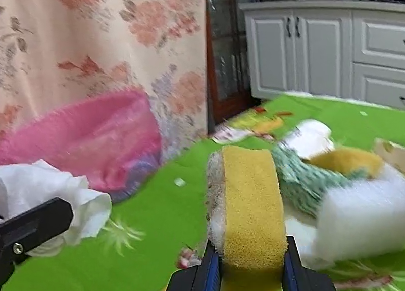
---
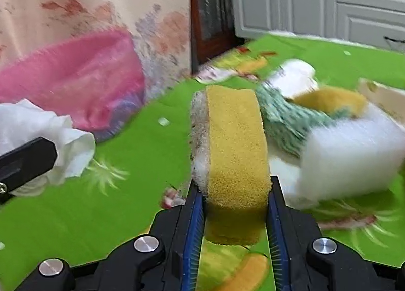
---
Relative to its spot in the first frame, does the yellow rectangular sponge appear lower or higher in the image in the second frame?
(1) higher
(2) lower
(1) higher

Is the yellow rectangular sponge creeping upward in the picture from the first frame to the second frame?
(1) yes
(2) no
(1) yes

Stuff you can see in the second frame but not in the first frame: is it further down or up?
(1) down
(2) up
(1) down

